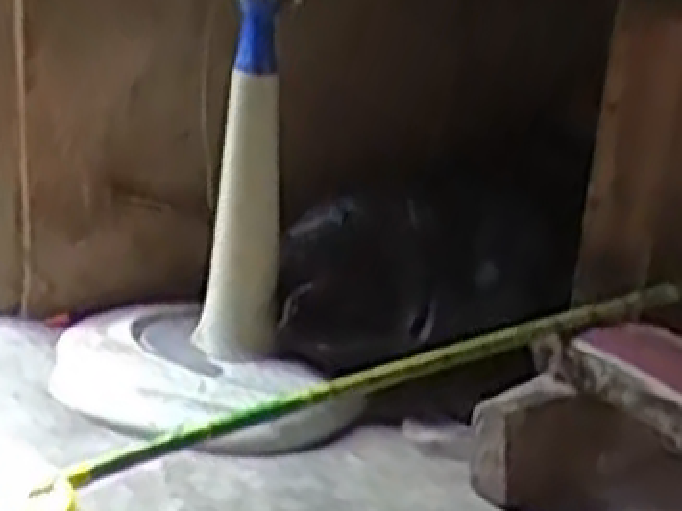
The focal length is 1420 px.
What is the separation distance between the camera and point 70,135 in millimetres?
1724

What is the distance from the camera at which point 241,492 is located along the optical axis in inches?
57.43

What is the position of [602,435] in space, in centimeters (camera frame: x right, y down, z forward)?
(26.1, 17.9, 140.8)

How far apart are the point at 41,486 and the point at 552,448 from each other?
0.511 m

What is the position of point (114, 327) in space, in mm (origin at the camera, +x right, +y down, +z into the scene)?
(-277, 88, 1728)

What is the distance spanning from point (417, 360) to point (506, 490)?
164 mm

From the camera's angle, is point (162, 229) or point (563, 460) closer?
point (563, 460)

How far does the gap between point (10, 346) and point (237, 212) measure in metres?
0.387

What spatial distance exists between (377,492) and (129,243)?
48.9 centimetres

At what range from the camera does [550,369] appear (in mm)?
1483

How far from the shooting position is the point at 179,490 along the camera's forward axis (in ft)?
4.750

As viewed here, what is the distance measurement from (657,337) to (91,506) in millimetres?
601

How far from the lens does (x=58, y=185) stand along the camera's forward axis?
1.751 metres

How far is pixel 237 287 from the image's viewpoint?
1594 millimetres

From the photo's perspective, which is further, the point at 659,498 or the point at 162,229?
the point at 162,229

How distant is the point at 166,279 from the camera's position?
176.9 centimetres

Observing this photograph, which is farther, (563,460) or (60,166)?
(60,166)

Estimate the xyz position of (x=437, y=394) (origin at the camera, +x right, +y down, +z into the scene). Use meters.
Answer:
(0.104, 0.152, 1.535)

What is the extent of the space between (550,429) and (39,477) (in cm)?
51.2

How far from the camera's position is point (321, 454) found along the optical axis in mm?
1529

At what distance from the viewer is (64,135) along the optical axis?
1.723m
